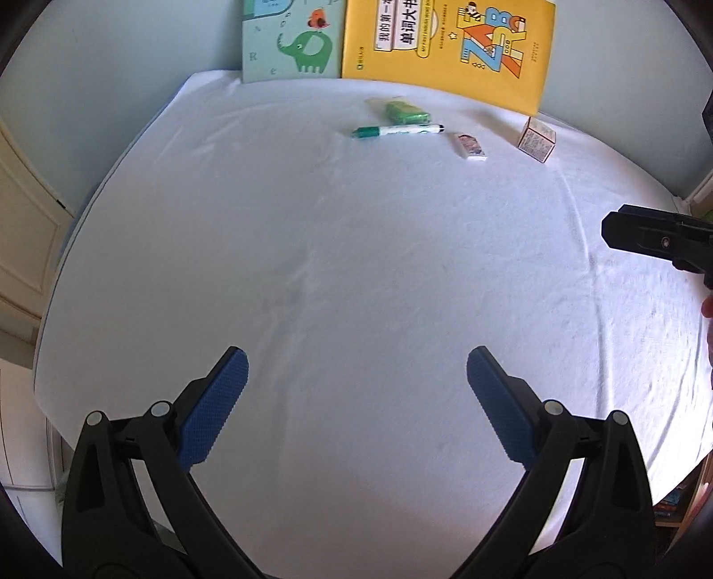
Range to the point at (432, 258) (cm)?
Answer:
approx. 23.0 centimeters
depth from camera for the point at (268, 196)
(in cm)
Answer:
approx. 25.4 centimeters
how far apart the point at (287, 66) and the point at (222, 273)
(in cm)
Answer:
approx. 36.5 centimeters
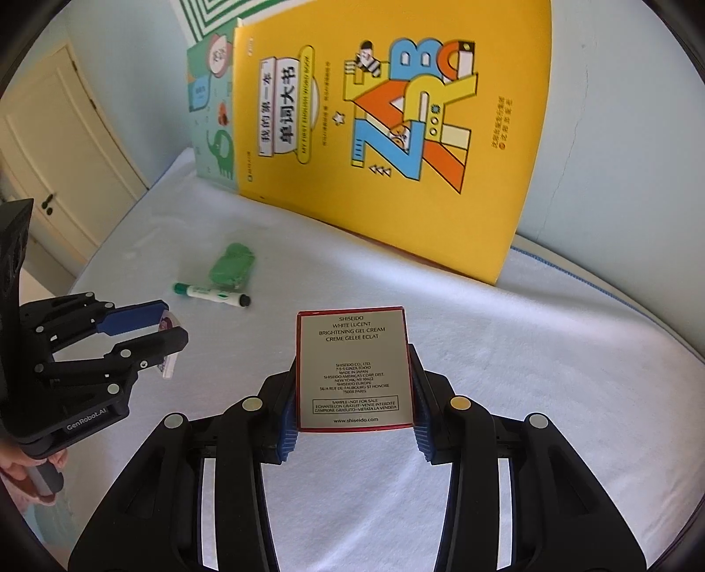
Range to the point at (228, 315) (cm)?
Answer:
approx. 23.2 centimeters
depth from camera for the point at (560, 404)
(in cm)
Answer:
approx. 14.4 centimeters
how far apart the point at (212, 442) and the point at (560, 404)
(in cm)
Answer:
approx. 21.3 centimeters
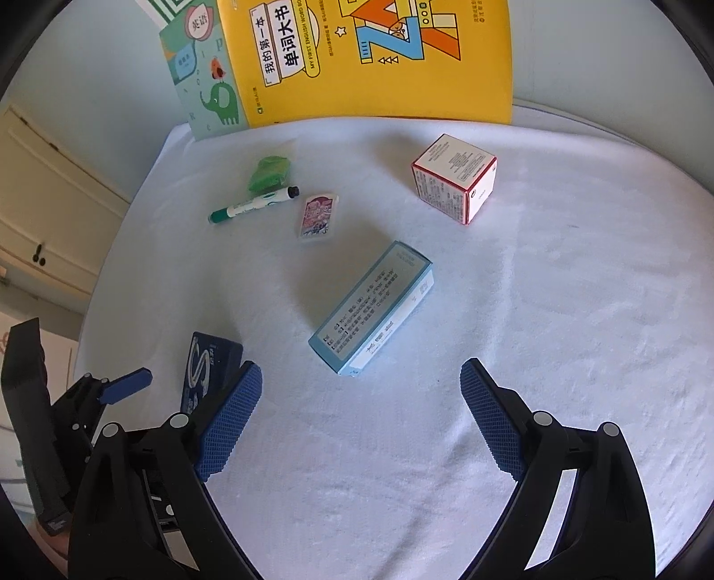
Range to the point at (454, 247) (cm)?
Answer:
approx. 18.0 centimeters
depth from camera for the point at (485, 293)
(in cm)
Answer:
approx. 16.4 centimeters
how far apart the point at (167, 211) and the point at (485, 293)
(in cm)
Answer:
approx. 42.6 centimeters
